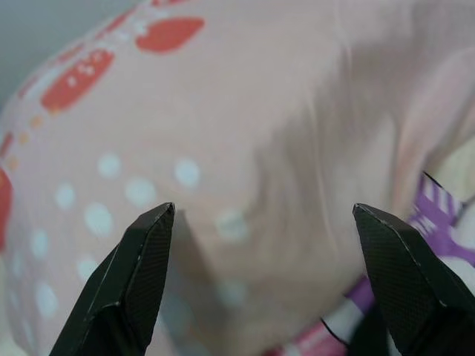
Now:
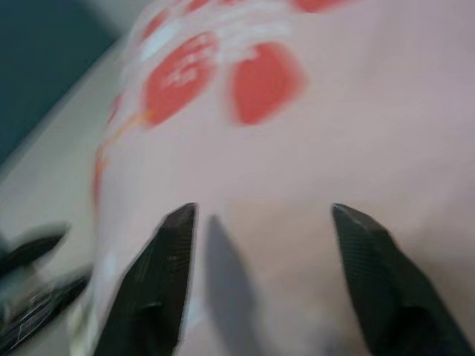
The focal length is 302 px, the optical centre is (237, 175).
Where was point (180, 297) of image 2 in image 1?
on the gripper
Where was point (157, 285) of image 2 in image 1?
on the gripper
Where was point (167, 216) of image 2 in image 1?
on the gripper
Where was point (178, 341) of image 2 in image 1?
on the gripper
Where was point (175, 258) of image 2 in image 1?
on the gripper
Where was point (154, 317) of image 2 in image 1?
on the gripper
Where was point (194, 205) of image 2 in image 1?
on the gripper
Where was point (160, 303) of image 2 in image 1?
on the gripper
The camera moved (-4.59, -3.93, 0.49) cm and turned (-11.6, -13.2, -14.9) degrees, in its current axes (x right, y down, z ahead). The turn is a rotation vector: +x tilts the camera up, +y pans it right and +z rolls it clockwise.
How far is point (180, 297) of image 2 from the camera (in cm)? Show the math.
In image 1: it moves with the camera, so can't triangulate
Estimated depth ≈ 8.2 cm
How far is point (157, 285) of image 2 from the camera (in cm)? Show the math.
In image 1: it moves with the camera, so can't triangulate
Estimated depth ≈ 7.0 cm
